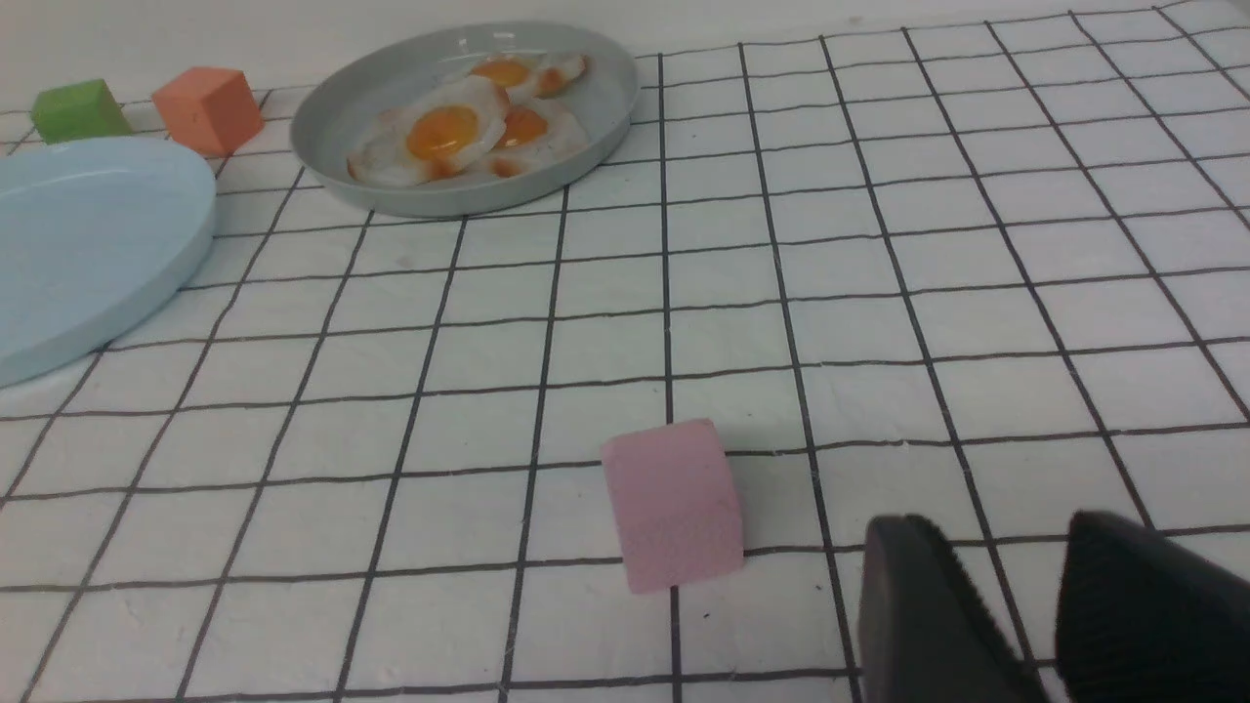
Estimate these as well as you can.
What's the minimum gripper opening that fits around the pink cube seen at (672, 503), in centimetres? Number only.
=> 3.5
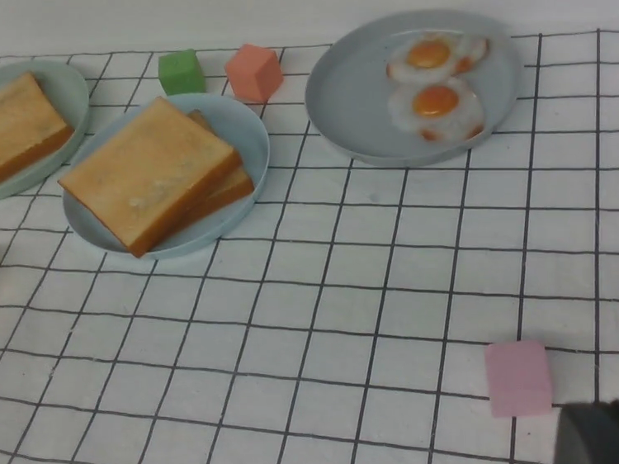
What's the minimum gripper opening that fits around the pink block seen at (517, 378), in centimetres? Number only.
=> 3.7
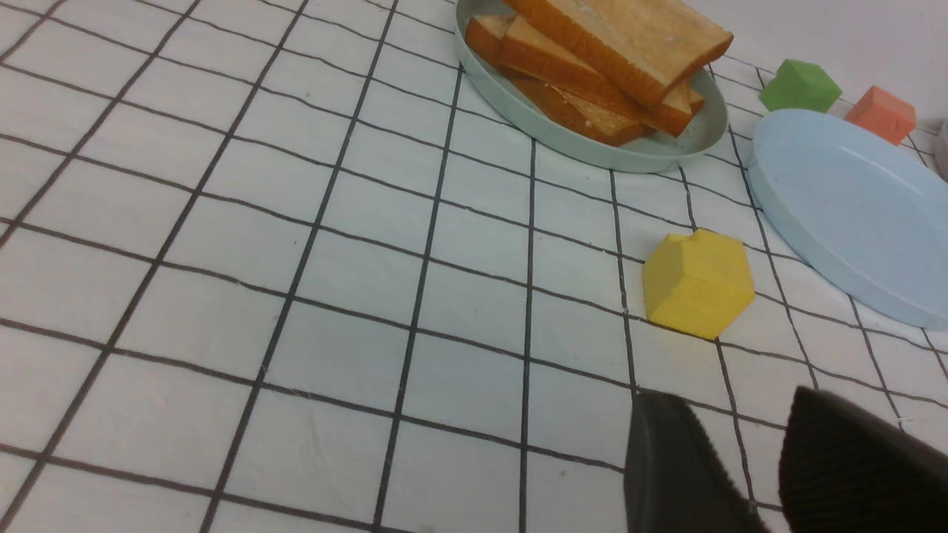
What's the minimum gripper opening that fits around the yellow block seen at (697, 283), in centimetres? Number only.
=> 5.0
